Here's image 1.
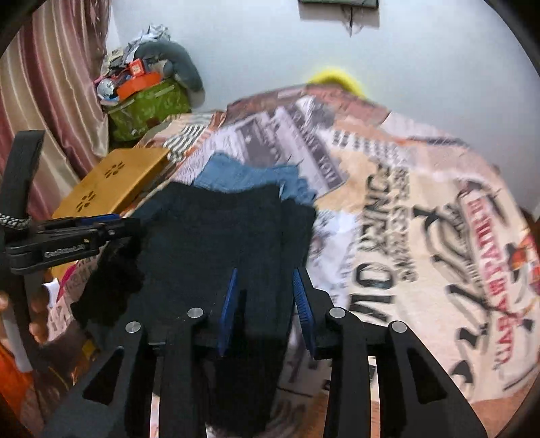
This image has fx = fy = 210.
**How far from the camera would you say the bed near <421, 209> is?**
Roughly 23.8 cm.

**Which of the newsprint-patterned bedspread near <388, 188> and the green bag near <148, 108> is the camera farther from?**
Farther: the green bag

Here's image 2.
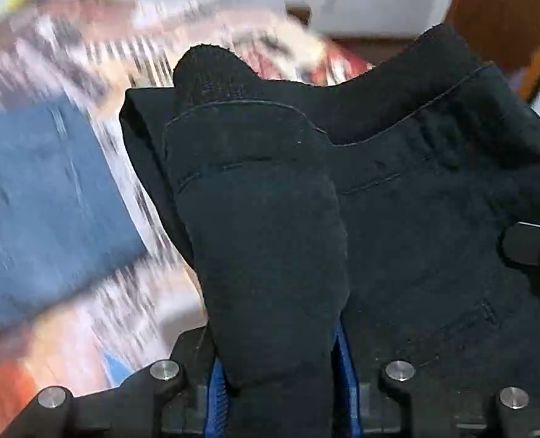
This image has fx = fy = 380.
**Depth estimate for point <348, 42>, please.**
Its depth is about 194.6 cm.

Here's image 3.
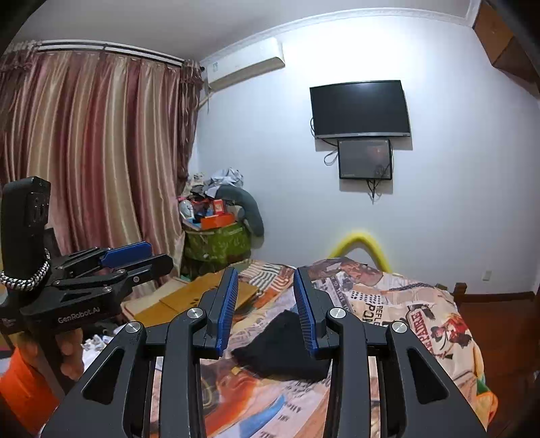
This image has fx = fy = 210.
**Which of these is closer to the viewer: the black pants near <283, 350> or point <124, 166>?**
The black pants near <283, 350>.

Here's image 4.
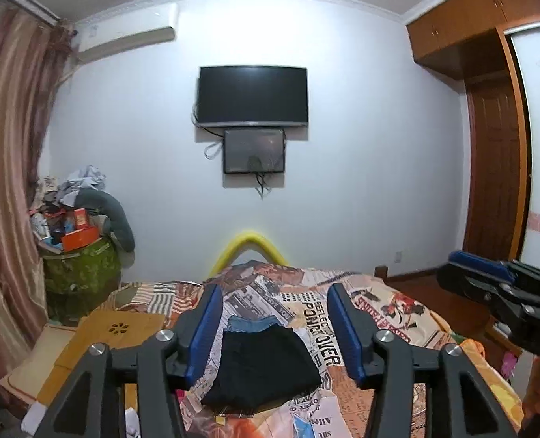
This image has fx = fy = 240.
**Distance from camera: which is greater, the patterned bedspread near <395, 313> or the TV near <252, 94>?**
My answer is the TV.

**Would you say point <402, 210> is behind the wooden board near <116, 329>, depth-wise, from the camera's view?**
Yep

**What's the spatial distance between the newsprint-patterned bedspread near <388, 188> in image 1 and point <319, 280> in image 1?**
That's roughly 18.3 cm.

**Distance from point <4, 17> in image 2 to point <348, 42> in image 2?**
Straight line: 182.9 cm.

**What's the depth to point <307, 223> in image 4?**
That's 173.3 cm.

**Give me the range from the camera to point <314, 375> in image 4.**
I'd say 43.6 cm.

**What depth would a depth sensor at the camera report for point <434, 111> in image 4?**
It's roughly 168.6 cm from the lens.

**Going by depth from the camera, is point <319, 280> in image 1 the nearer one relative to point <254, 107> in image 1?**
Yep

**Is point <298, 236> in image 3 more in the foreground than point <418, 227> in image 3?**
Nope

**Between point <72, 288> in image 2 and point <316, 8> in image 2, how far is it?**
Looks like 181.2 cm.

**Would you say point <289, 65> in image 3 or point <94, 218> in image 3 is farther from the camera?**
That would be point <289, 65> in image 3.

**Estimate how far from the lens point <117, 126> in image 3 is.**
Roughly 129.4 cm from the viewpoint.

